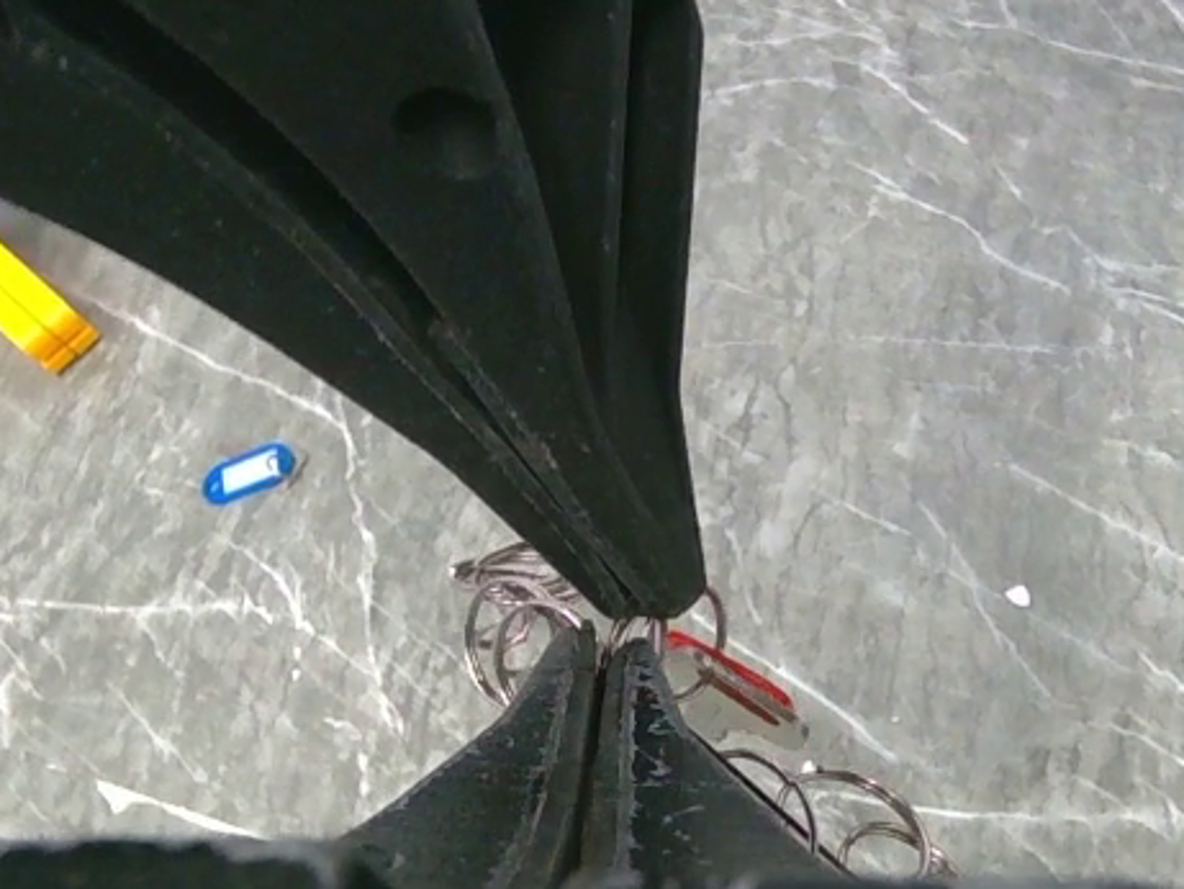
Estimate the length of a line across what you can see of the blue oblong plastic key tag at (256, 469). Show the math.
Actual span ~ 5.0 cm
Opposite edges: (204, 492), (297, 453)
Span in the image = sqrt((297 - 204)**2 + (492 - 453)**2) = 101 px
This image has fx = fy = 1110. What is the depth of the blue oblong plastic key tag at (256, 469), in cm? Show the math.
Distance = focal length * actual span / span in the image = 1110 * 5.0 / 101 = 55.0 cm
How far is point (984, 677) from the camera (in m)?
0.418
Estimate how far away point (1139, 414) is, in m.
0.454
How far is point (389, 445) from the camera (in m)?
0.534
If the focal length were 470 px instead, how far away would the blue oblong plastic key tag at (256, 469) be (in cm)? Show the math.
Distance = focal length * actual span / span in the image = 470 * 5.0 / 101 = 23.3 cm
